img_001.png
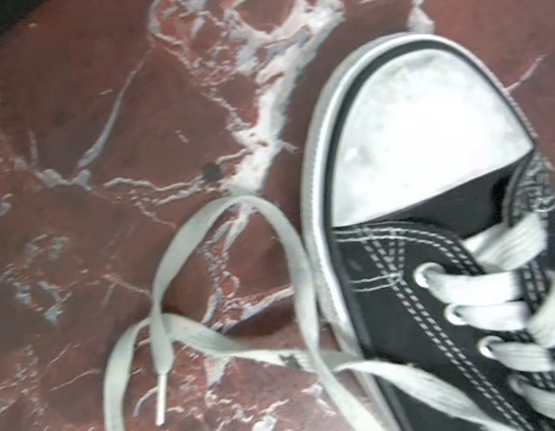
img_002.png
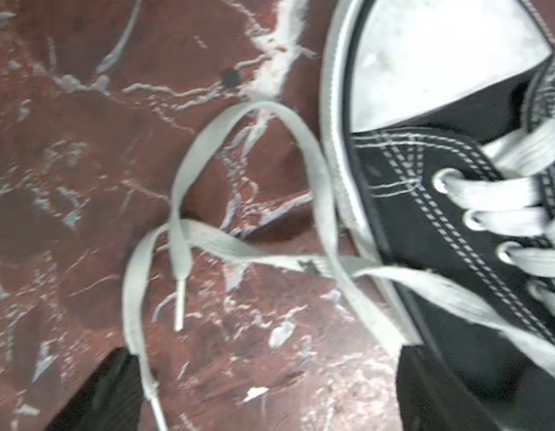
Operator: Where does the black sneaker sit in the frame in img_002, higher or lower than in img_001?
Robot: Higher
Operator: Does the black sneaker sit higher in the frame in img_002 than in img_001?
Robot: Yes
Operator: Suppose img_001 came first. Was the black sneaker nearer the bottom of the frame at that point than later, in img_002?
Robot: Yes
